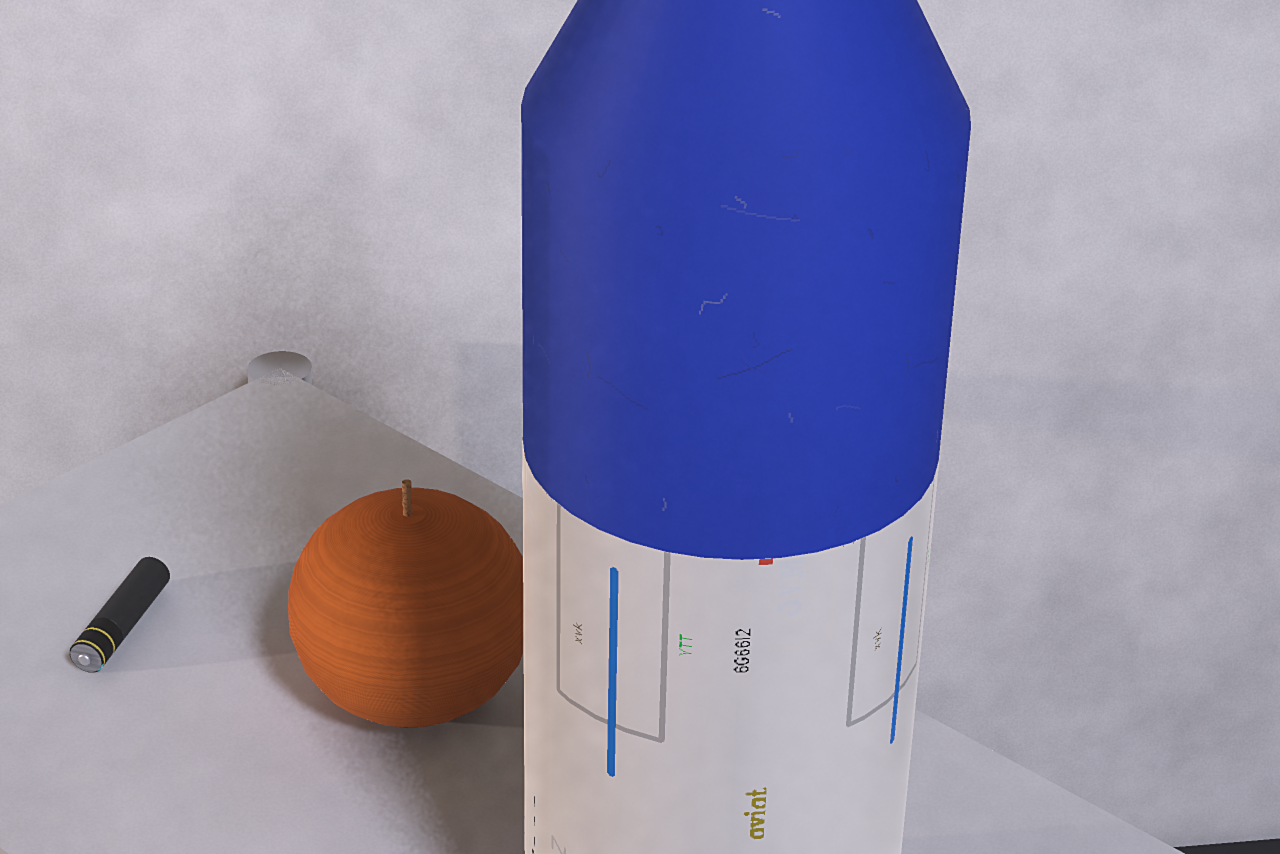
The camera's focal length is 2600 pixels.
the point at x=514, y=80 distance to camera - 0.856 m
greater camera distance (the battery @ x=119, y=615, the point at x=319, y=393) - the point at x=319, y=393
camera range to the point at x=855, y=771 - 0.556 m
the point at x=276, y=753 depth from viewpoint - 0.702 m
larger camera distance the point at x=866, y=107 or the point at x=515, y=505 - the point at x=515, y=505
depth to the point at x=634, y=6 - 0.479 m
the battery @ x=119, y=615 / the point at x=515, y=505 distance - 0.132 m
